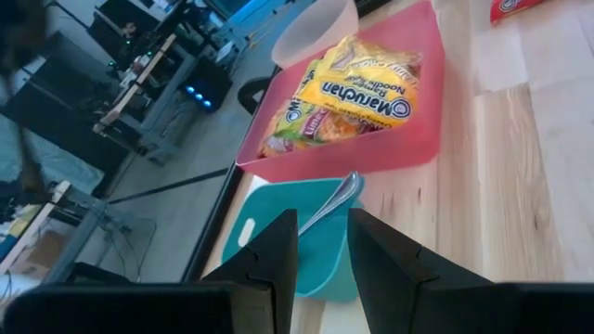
the depth at the surface at x=144, y=252?
2.74 metres
Find how much deeper the surface at x=109, y=20 is than the surface at x=496, y=275 in this image.
3.08 metres
Which is nearer in depth, the surface at x=96, y=116 or the spoon at pixel x=337, y=197?
The spoon at pixel x=337, y=197
Estimate, in the real 3D scene, the distance from the surface at x=496, y=275 to the spoon at pixel x=337, y=197.
0.12 metres
Could you figure out which of the surface at x=119, y=247 and the surface at x=161, y=118 is farther away?
The surface at x=161, y=118
Checking: how far is the surface at x=179, y=87 from my camera right now?
3.43 metres
